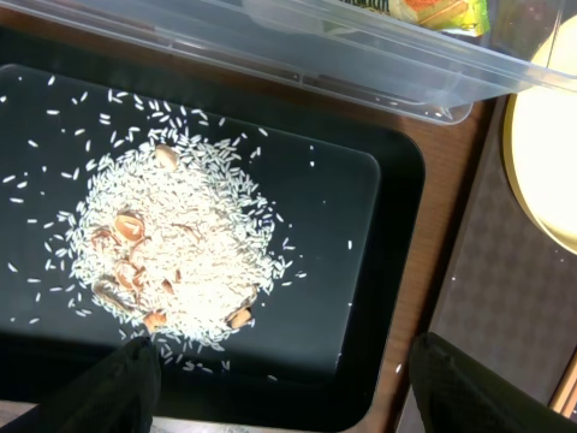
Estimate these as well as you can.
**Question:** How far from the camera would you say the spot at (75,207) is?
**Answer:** 23.4 cm

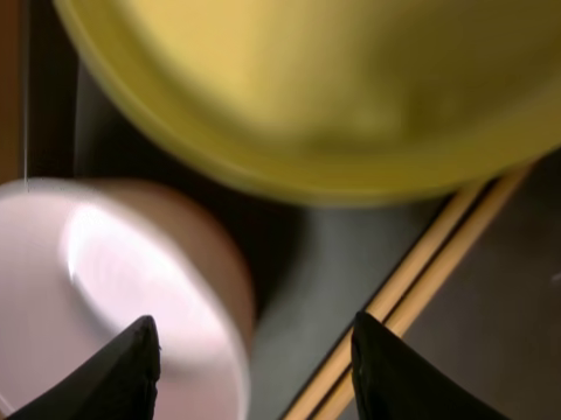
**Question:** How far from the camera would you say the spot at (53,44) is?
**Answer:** 14.0 cm

